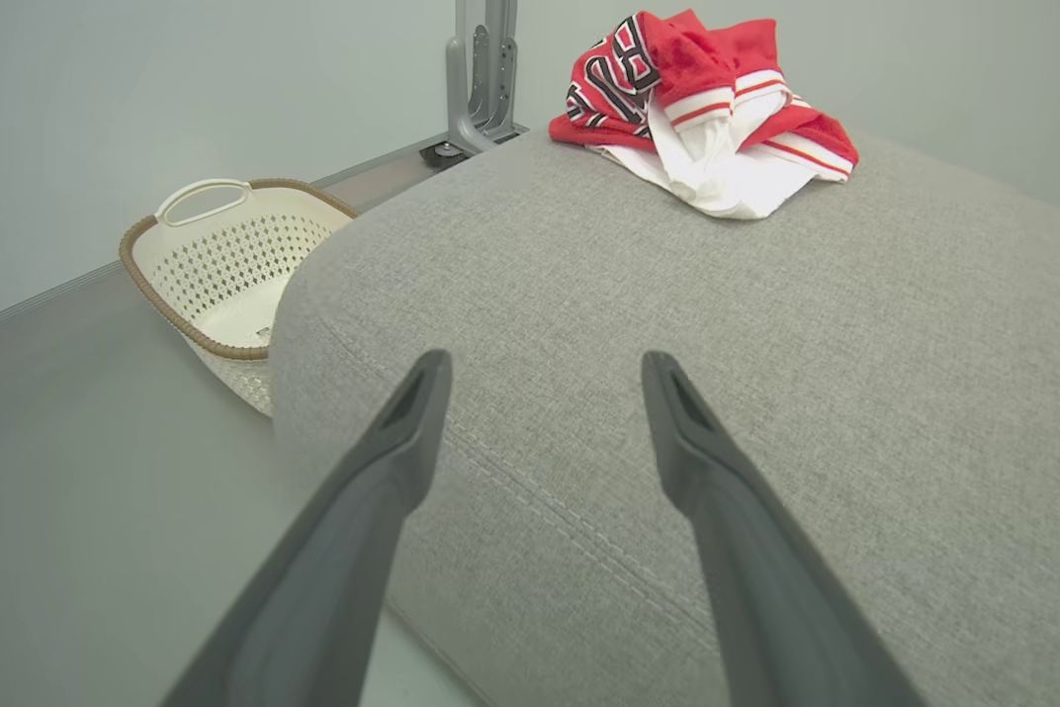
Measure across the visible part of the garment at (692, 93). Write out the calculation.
Actual size ~ 19.0 cm
Edge pixels: (595, 46), (849, 170)
Size in pixels = sqrt((849 - 595)**2 + (170 - 46)**2) = 283 px
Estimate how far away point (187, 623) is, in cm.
37.3
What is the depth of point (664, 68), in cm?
28.3
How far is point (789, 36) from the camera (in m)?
0.67
